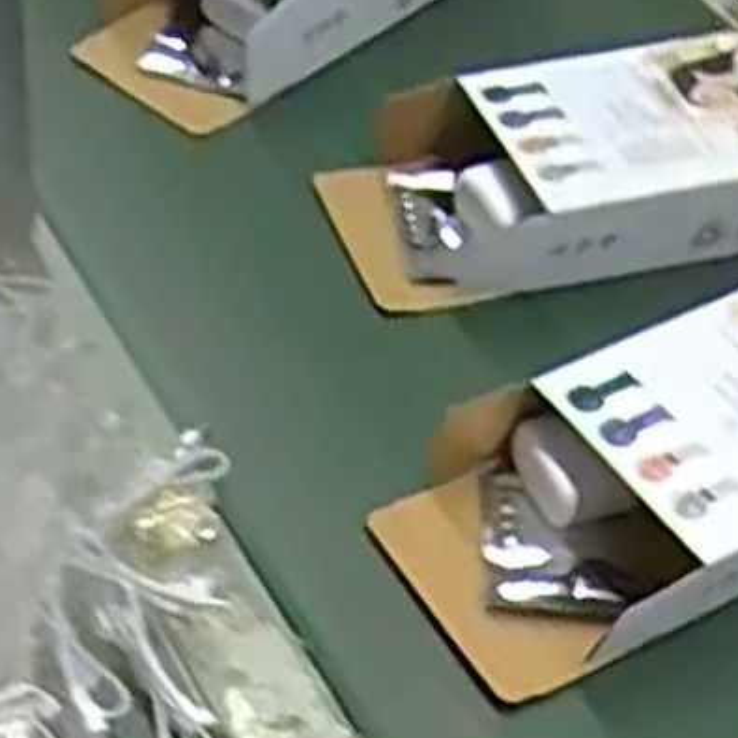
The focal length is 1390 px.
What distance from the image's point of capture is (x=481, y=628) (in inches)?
19.32

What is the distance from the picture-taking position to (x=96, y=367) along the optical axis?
1.703 feet

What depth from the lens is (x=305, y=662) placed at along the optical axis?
47.6 centimetres

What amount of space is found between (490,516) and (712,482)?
3.45 inches

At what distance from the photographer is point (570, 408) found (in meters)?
0.504

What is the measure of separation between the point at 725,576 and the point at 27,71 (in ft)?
1.053

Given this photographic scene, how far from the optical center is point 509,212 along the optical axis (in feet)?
1.952

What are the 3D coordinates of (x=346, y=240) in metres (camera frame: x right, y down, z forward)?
(-0.010, -0.057, 0.618)

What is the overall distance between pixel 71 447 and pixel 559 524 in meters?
0.181

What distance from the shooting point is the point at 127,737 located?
0.422 m

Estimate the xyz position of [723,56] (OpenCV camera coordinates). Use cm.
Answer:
(16.3, -14.3, 65.7)

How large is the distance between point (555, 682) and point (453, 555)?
0.201 ft

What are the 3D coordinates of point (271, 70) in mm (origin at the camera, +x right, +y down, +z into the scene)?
(-47, -144, 682)

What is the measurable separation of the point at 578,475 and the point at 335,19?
0.301 metres

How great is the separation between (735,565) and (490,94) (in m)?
0.248

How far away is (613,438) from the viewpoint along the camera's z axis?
0.500 m

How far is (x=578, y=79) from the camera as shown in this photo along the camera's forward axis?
0.645m

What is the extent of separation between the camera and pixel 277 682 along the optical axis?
46.8 centimetres

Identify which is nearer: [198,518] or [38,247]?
[198,518]
